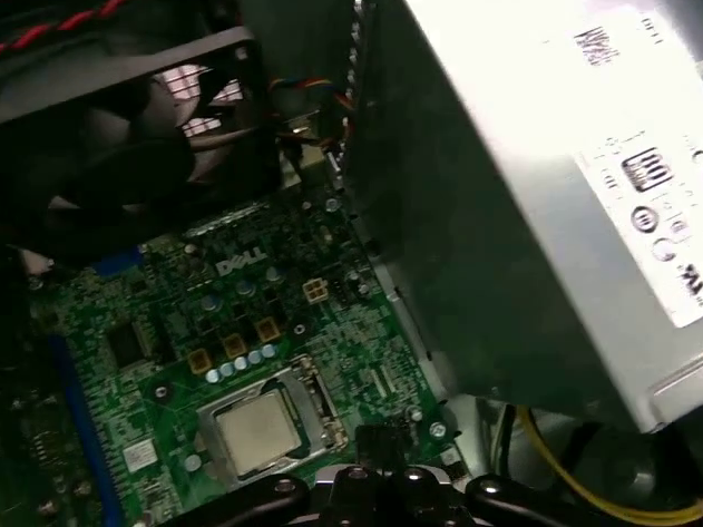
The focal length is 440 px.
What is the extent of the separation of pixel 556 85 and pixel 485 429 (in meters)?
0.18

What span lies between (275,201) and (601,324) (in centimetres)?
17.9

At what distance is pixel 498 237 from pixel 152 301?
0.584 ft

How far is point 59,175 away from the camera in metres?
0.13

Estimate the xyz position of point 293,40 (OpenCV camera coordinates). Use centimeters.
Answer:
(-2.1, -8.0, 15.8)

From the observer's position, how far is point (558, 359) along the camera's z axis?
110 millimetres

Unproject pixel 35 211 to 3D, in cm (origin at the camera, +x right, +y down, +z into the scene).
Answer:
(-10.1, -1.7, 13.9)

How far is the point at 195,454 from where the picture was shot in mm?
208

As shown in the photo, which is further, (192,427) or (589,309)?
(192,427)

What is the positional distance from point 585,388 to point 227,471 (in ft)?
0.55

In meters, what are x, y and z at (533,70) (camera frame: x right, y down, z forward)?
(0.045, -0.047, 0.108)

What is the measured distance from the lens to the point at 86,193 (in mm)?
135

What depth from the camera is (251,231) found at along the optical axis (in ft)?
0.77

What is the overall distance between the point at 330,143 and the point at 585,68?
11.6 cm

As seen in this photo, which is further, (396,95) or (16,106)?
(396,95)

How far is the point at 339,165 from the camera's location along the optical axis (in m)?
0.25

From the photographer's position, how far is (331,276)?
233 millimetres

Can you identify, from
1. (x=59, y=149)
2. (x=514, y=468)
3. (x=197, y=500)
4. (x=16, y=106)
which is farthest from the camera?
(x=514, y=468)

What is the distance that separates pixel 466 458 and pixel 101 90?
0.22m

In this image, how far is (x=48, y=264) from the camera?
0.20 m

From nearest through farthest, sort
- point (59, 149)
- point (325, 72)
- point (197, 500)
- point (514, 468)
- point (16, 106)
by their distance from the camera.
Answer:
point (16, 106) → point (59, 149) → point (325, 72) → point (197, 500) → point (514, 468)

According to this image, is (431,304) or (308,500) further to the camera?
(431,304)

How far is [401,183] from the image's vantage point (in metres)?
0.17
